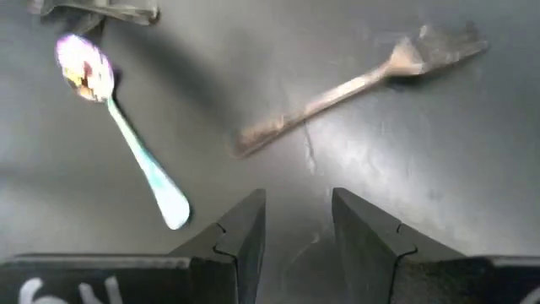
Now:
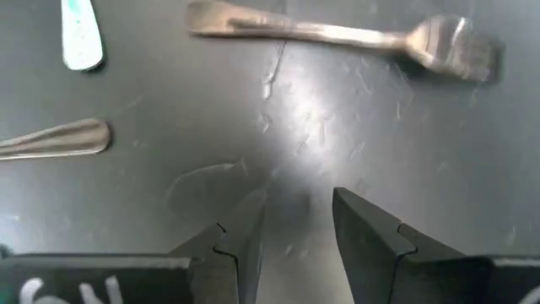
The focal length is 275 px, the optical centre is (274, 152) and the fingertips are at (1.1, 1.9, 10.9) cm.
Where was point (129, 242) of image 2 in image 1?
out of view
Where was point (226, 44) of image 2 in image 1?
[266, 150]
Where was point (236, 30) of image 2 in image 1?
[267, 139]
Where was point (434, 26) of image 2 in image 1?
[405, 43]
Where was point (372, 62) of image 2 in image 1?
[376, 95]
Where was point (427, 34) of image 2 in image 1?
[404, 51]
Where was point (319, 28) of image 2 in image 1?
[321, 99]
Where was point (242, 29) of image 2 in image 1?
[271, 136]
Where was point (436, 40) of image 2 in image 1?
[415, 50]
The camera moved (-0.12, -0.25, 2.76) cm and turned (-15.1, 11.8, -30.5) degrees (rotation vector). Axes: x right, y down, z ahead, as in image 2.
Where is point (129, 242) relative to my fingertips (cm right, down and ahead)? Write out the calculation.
Match in image 1: out of view, so can't triangulate
Estimated depth ≈ 14.6 cm
Right of the camera ≈ -7.8 cm
Down from the camera ≈ 4.9 cm
Offset = (right, down, depth) - fingertips = (-7.8, 4.9, 14.6) - (1.1, 1.9, 10.9) = (-8.9, 3.0, 3.7) cm
Between the fingers? no
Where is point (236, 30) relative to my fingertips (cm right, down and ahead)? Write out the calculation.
Match in image 1: (267, 139)
Lens distortion: small, but the point shifts too little to triangulate reliably
Estimated depth ≈ 15.1 cm
Right of the camera = (x - centre x) · depth / focal length = (236 - 274) · 15.1 / 275 = -2.1 cm
Down from the camera = (y - centre y) · depth / focal length = (30 - 152) · 15.1 / 275 = -6.7 cm
Offset = (right, down, depth) - fingertips = (-2.1, -6.7, 15.1) - (1.1, 1.9, 10.9) = (-3.2, -8.6, 4.2) cm
Between the fingers? no
